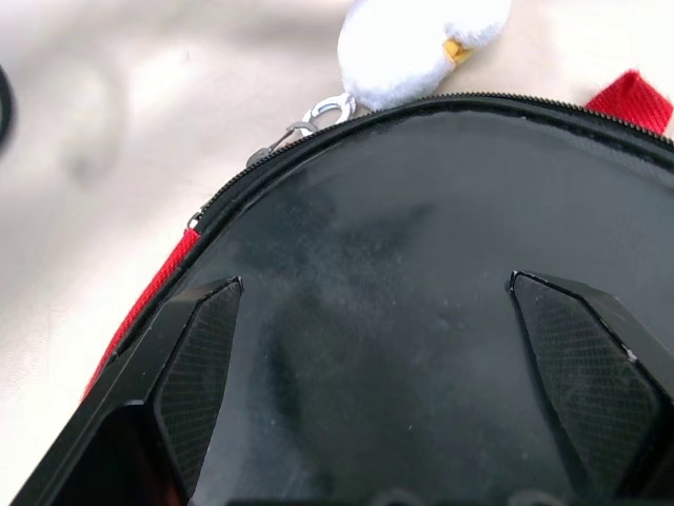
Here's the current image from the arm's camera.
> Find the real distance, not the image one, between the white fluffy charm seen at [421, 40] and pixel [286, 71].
about 6.7 centimetres
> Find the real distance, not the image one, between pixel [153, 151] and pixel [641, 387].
about 19.3 centimetres
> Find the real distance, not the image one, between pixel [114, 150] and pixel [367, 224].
about 14.3 centimetres
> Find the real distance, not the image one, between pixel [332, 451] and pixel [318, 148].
about 8.8 centimetres
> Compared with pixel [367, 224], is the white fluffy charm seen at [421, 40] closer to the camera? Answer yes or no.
no
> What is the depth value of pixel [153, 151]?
about 19.0 centimetres
